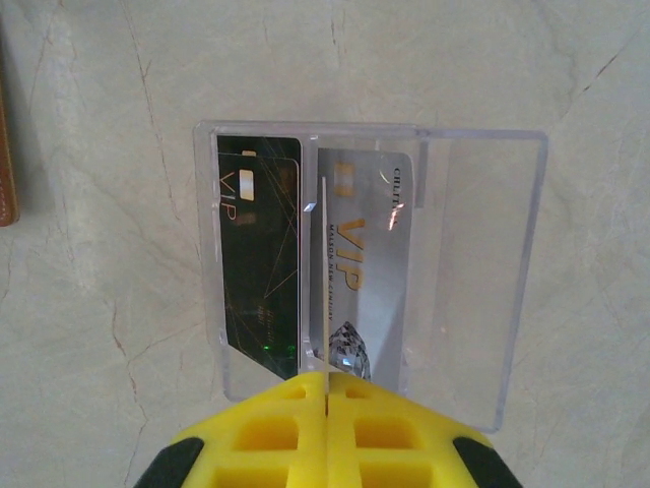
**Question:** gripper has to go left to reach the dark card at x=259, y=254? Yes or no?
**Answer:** Yes

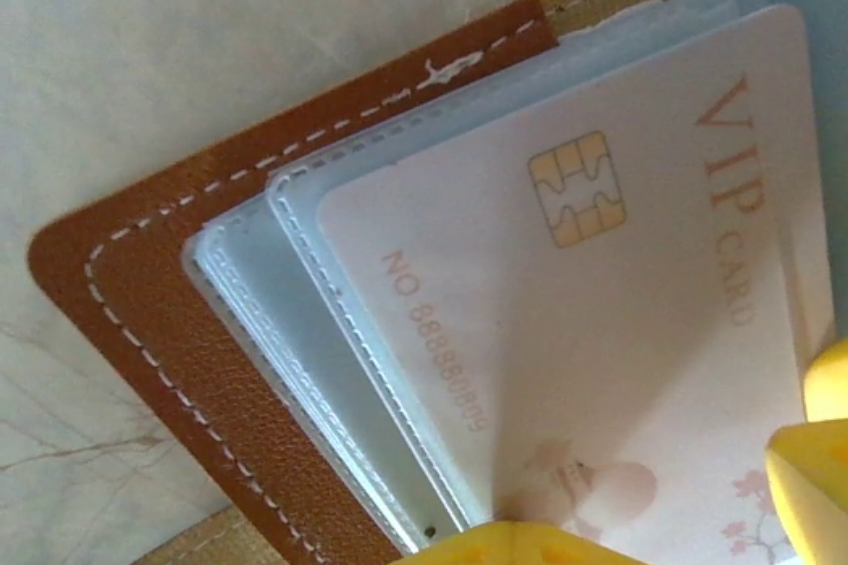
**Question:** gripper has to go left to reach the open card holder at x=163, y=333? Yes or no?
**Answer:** Yes

